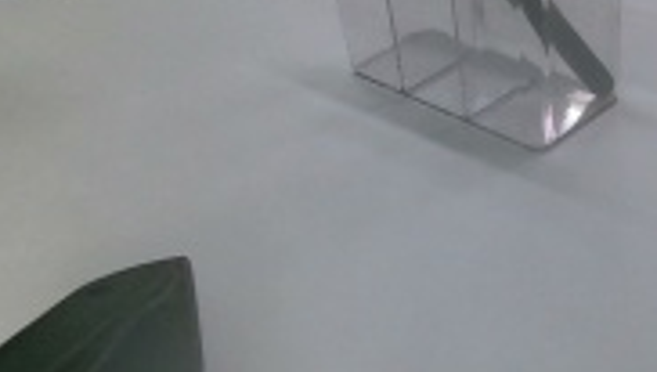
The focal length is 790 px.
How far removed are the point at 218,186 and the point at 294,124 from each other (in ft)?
0.17

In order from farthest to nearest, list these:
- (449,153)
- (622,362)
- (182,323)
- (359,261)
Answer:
(449,153), (359,261), (622,362), (182,323)

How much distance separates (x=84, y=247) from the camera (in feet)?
1.07

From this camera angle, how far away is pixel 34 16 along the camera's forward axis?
53.9 centimetres

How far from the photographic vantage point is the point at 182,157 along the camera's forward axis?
1.209 feet

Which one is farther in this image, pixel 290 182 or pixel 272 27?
pixel 272 27

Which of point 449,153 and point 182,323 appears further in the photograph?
point 449,153

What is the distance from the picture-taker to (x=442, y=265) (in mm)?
275

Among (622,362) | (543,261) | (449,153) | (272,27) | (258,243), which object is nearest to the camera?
(622,362)

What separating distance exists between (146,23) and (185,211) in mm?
202

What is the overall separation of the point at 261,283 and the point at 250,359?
0.04 m

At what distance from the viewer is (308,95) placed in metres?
0.39

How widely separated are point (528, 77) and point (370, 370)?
0.427 ft

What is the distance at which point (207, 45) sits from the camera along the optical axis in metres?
0.46

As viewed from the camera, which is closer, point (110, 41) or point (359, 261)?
point (359, 261)

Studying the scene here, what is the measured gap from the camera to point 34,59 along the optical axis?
0.48m

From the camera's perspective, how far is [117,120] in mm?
406

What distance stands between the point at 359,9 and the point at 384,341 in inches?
6.88

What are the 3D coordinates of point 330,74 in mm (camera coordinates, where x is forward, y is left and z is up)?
(407, -3, 56)

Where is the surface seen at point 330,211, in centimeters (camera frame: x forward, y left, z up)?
(31.4, -0.2, -1.0)

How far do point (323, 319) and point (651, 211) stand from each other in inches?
4.92

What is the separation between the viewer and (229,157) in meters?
0.36

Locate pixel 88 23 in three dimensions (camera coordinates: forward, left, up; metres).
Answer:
(0.513, 0.138, 0.095)
